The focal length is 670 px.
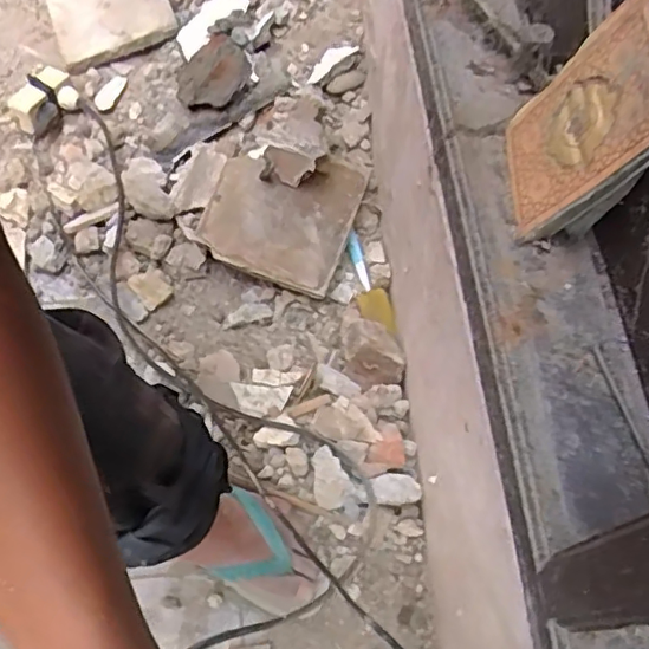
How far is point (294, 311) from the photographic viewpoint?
963 mm

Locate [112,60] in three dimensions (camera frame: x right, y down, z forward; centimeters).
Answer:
(-34.8, -43.2, 113.3)

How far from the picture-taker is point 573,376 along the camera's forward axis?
0.514 metres

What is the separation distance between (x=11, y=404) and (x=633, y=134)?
430 mm

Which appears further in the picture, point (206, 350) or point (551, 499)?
point (206, 350)

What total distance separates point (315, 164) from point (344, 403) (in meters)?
0.316

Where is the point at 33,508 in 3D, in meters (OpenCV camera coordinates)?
(-0.123, 0.078, 0.278)

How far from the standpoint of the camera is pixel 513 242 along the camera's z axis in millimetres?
568

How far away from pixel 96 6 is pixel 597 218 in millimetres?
966

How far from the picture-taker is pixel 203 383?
901mm

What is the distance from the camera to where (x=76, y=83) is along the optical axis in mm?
1114

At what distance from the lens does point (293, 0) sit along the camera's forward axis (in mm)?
1126

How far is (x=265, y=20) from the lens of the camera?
109.7 centimetres

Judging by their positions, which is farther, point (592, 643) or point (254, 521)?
point (254, 521)

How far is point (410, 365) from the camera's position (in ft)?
2.770

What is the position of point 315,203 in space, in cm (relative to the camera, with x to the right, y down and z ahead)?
(-1.3, -16.7, 95.1)

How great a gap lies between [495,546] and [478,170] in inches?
12.80

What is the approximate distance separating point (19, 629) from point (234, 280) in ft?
2.401

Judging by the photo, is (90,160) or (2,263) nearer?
(2,263)

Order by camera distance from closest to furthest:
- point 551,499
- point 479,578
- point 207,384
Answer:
point 551,499 → point 479,578 → point 207,384

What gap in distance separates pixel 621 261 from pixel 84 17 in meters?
0.998

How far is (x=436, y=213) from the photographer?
663mm

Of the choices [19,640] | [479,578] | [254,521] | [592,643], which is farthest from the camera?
[254,521]
